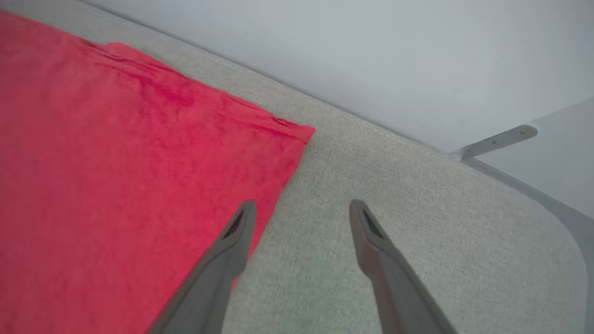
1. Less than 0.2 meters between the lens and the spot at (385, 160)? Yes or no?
No.
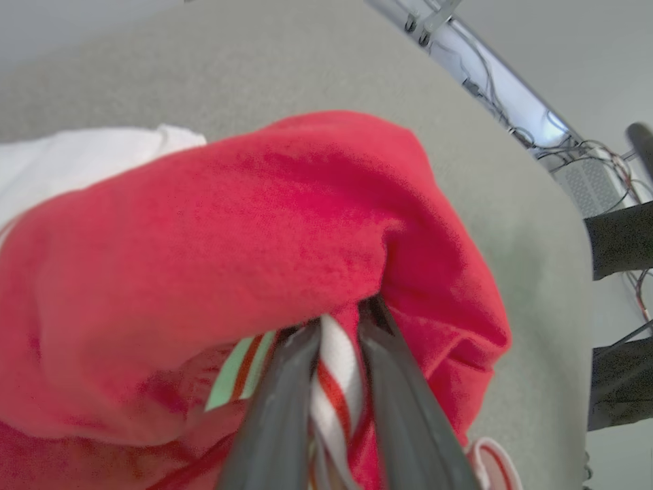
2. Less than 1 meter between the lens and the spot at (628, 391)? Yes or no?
Yes.
